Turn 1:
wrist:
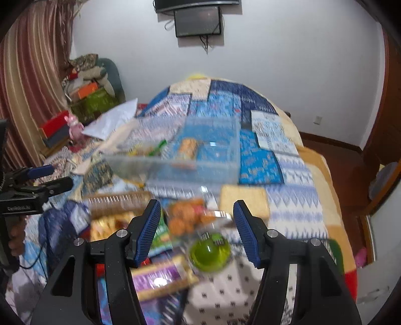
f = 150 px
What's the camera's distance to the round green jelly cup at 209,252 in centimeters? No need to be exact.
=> 16 centimeters
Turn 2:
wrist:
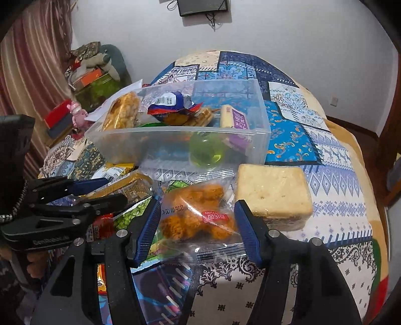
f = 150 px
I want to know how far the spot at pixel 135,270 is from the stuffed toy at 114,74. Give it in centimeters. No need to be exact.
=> 175 centimeters
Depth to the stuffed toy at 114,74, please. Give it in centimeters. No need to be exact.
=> 125 centimeters
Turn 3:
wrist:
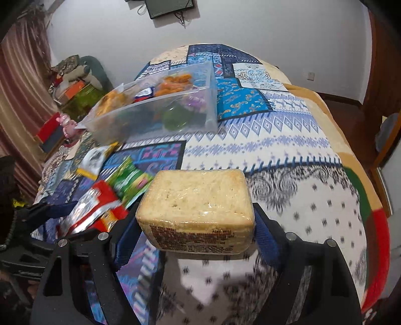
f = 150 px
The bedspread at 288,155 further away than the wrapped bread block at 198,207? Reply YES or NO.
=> YES
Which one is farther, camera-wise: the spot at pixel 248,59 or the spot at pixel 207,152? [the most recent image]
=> the spot at pixel 248,59
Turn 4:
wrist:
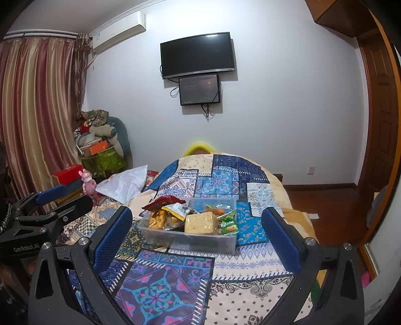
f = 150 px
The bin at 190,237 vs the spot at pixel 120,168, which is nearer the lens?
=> the bin at 190,237
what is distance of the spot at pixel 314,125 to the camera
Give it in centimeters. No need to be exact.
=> 123 centimeters
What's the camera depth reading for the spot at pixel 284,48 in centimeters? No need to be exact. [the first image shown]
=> 87 centimeters
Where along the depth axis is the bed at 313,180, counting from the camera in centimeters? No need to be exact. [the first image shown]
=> 26 centimeters
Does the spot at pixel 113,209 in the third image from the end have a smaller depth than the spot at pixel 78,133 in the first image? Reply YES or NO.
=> YES
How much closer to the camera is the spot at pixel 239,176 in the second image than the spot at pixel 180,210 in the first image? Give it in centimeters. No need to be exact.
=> 5 centimeters
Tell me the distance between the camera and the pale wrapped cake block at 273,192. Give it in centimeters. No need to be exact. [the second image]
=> 13 centimeters
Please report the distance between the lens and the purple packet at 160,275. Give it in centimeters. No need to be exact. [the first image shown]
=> 15 centimeters
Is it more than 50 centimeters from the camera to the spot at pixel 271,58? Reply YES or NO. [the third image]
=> YES
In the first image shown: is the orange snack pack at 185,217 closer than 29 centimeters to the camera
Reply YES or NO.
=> YES
